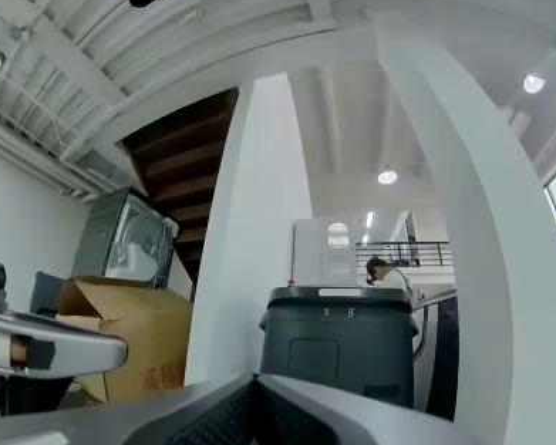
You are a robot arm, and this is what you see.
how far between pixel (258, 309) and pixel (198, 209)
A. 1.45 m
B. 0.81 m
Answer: A
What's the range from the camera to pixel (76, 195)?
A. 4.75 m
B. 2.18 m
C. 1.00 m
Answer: B
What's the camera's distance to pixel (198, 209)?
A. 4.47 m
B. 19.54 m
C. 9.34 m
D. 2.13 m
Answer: D
